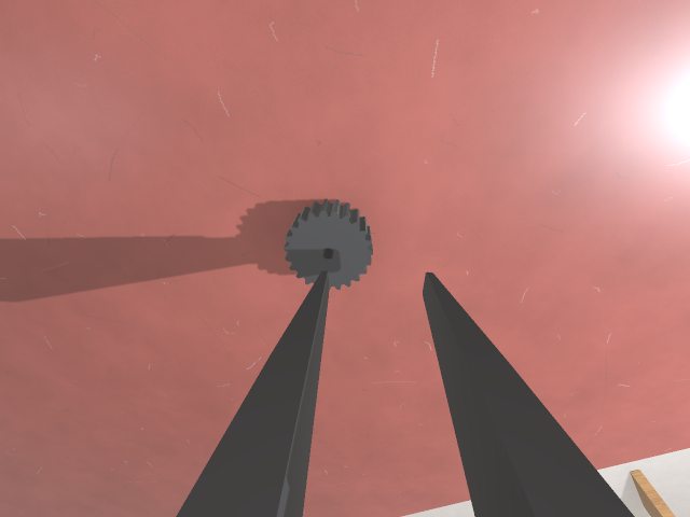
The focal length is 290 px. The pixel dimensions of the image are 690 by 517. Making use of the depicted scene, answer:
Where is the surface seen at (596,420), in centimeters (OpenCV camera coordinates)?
(24.6, 15.9, 28.4)

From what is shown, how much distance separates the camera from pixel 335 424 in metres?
0.302

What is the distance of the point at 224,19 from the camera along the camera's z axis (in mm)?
144

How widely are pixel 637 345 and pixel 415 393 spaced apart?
18.4 centimetres

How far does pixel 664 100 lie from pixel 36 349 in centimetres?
49.2

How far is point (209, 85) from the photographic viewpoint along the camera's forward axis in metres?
0.158

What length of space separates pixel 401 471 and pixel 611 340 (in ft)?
0.854

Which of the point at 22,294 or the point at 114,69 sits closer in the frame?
the point at 114,69

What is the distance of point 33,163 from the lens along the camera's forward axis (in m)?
0.181

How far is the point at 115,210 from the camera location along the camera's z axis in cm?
19.5

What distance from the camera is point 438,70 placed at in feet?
0.494

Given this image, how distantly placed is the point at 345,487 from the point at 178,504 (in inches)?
9.60

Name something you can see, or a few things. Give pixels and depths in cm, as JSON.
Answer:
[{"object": "gear", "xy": [332, 236], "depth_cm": 17.3}]

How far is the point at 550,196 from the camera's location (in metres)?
0.180

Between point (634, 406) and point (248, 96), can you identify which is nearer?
point (248, 96)

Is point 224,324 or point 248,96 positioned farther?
point 224,324

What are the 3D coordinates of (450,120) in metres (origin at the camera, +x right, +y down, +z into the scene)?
(0.059, -0.077, 0.161)

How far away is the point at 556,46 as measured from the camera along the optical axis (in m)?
0.144
